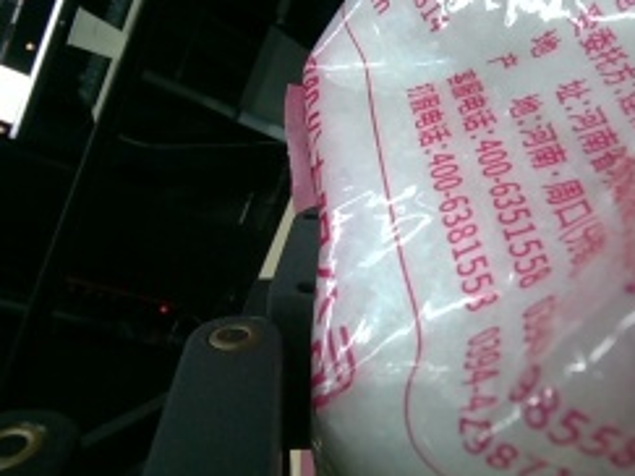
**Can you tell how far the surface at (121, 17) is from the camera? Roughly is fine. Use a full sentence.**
The surface at (121, 17) appears at a camera distance of 1.6 m.

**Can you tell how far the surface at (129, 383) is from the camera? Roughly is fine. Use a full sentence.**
The surface at (129, 383) appears at a camera distance of 1.4 m.

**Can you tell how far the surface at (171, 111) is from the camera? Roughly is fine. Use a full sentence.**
The surface at (171, 111) appears at a camera distance of 1.6 m.

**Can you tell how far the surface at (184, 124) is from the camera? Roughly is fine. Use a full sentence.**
The surface at (184, 124) appears at a camera distance of 1.7 m.

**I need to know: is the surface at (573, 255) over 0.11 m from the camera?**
no

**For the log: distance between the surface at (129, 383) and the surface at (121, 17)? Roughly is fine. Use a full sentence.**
The surface at (129, 383) and the surface at (121, 17) sit about 0.9 m from each other.

